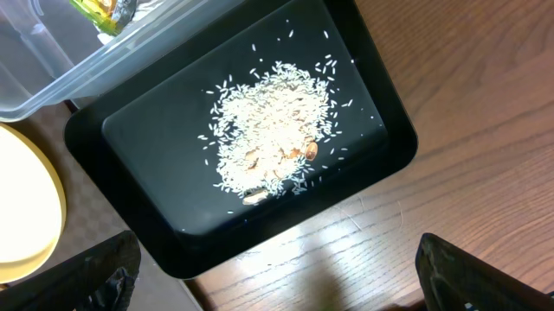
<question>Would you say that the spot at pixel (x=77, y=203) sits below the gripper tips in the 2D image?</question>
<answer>no</answer>
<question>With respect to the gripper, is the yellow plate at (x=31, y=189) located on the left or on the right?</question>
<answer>left</answer>
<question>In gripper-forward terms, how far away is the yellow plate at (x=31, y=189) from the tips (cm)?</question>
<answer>17.7 cm</answer>
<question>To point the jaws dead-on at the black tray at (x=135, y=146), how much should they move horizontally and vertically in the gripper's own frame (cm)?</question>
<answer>14.2 cm to the left / 3.9 cm down</answer>
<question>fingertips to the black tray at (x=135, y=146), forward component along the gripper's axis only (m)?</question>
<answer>0.187 m</answer>
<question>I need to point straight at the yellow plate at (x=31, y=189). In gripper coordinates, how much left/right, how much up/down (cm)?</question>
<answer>25.7 cm to the left / 8.4 cm down</answer>
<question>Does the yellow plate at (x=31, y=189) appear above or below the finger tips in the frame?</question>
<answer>above</answer>
